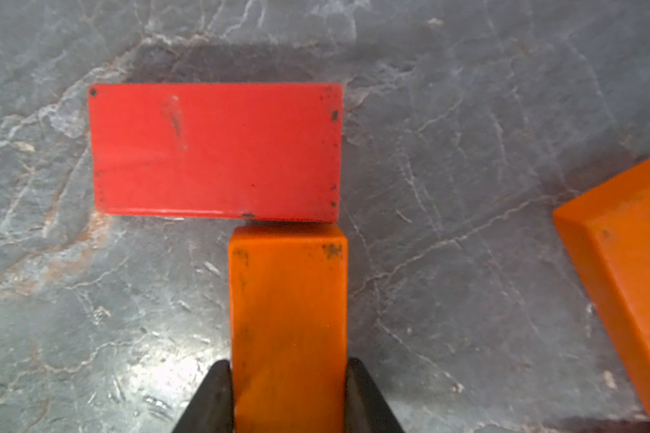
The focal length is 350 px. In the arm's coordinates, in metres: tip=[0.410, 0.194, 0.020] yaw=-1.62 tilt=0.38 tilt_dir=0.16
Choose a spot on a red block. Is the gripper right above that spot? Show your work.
Red block: pixel (215, 151)
Going straight down, the gripper lands at: (292, 387)
Offset right in the picture ≈ -0.018 m
Offset up in the picture ≈ 0.060 m
Picture right, in the arm's axes = (cos(yaw), sin(yaw)) = (cos(-1.62), sin(-1.62)) = (-0.049, -0.999)
Picture up, in the arm's axes = (-sin(yaw), cos(yaw)) = (0.999, -0.049)
Move = offset right × picture right + offset up × picture up = -0.018 × (-0.049, -0.999) + 0.060 × (0.999, -0.049) = (0.061, 0.015) m
New position = tip + move = (0.410, 0.194) + (0.061, 0.015) = (0.471, 0.209) m
Distance to move = √(0.061² + 0.015²) = 0.063 m
Lined up (within 0.02 m)? 0.063 ≥ 0.02, so no
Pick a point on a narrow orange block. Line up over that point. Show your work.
Narrow orange block: pixel (287, 298)
Going straight down, the gripper lands at: (292, 387)
Offset right in the picture ≈ 0.000 m
Offset up in the picture ≈ 0.028 m
Picture right, in the arm's axes = (cos(yaw), sin(yaw)) = (cos(-1.62), sin(-1.62)) = (-0.049, -0.999)
Picture up, in the arm's axes = (-sin(yaw), cos(yaw)) = (0.999, -0.049)
Move = offset right × picture right + offset up × picture up = 0.000 × (-0.049, -0.999) + 0.028 × (0.999, -0.049) = (0.028, -0.001) m
New position = tip + move = (0.410, 0.194) + (0.028, -0.001) = (0.438, 0.193) m
Distance to move = √(0.028² + (-0.001)²) = 0.028 m
Lined up before the move (within 0.02 m)? 0.028 ≥ 0.02, so no
